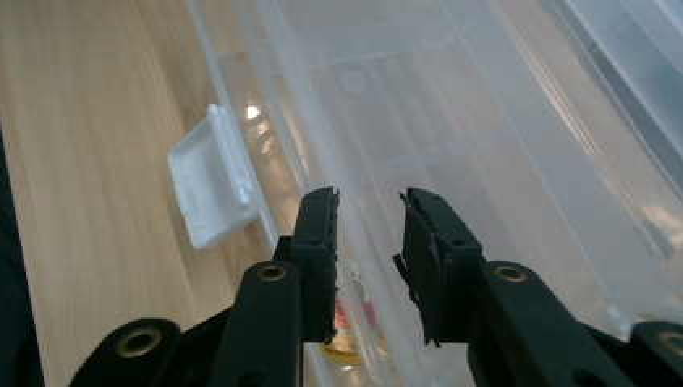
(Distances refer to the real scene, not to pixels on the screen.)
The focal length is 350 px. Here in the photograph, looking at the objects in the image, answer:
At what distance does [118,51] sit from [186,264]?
0.20 meters

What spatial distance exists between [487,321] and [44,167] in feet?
1.02

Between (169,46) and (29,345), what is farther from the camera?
(169,46)

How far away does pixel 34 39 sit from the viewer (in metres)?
0.29

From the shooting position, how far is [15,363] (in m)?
0.21

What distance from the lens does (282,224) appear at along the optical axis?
0.877ft

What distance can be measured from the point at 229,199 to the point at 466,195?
0.15 meters

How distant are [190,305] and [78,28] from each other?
0.26m

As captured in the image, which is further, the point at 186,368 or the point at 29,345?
the point at 29,345

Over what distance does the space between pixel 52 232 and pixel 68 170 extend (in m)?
0.05

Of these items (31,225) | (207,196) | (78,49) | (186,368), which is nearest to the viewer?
(186,368)

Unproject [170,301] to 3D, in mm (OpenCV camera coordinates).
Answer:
(-116, 74, 238)

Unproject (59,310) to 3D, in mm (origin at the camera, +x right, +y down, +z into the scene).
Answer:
(-180, 74, 222)

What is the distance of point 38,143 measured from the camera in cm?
25.8

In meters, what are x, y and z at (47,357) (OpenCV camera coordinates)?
(-0.178, 0.099, 0.211)

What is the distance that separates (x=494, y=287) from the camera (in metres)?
0.07

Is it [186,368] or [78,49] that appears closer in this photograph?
[186,368]

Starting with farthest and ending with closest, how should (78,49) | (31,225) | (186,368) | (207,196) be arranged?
(78,49) > (31,225) > (207,196) > (186,368)

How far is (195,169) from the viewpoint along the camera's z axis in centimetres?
21.7

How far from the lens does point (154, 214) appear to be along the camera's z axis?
25.8 cm

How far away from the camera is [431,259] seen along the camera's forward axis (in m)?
0.08

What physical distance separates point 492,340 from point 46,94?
34.9 centimetres

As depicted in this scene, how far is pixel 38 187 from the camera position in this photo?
247mm
